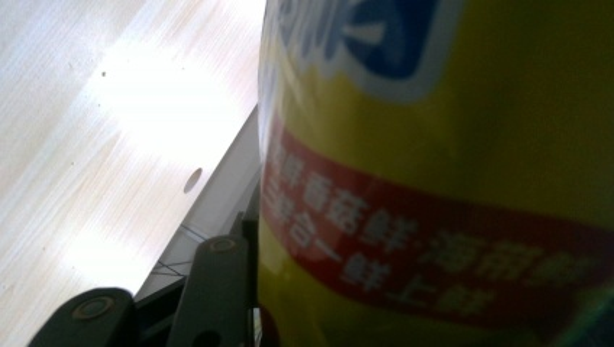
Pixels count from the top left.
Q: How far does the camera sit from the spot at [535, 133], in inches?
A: 1.9
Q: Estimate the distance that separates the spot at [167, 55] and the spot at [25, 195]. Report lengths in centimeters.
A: 15.7
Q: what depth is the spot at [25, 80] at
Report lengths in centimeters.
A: 17.6
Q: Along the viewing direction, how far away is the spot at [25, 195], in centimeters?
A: 22.7
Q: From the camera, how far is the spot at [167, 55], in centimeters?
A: 28.5
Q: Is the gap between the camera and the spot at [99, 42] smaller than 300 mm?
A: Yes.
